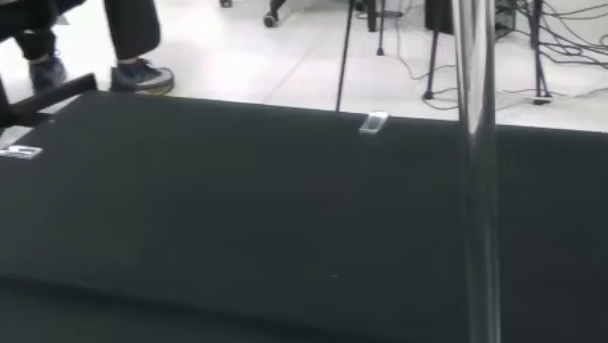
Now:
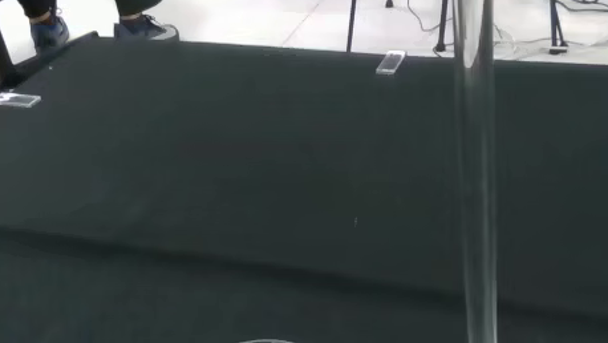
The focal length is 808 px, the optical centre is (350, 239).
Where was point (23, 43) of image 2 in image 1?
[20, 83]
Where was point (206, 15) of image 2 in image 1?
[202, 59]
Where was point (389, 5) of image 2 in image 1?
[380, 54]
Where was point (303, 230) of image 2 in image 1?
[284, 283]
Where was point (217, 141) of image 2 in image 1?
[206, 195]
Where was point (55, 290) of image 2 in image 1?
[50, 337]
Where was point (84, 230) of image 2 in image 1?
[79, 280]
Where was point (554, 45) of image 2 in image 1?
[538, 96]
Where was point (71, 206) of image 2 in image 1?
[67, 256]
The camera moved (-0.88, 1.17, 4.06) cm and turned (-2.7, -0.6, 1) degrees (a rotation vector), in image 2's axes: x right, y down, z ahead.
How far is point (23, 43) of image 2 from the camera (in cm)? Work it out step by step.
In image 1: (20, 83)
Lens distortion: small
Without the rotation = (20, 83) rotated by (2.7, 0.6, -1) degrees = (24, 50)
Disparity in y = 50 - 43 = 7 px, too small to triangulate
Depth by eye ≈ 260.4 cm
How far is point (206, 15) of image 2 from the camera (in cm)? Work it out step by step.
In image 1: (202, 59)
Lens distortion: small
Without the rotation = (202, 59) rotated by (2.7, 0.6, -1) degrees = (206, 22)
Disparity in y = 22 - 15 = 7 px, too small to triangulate
Depth by eye ≈ 280.3 cm
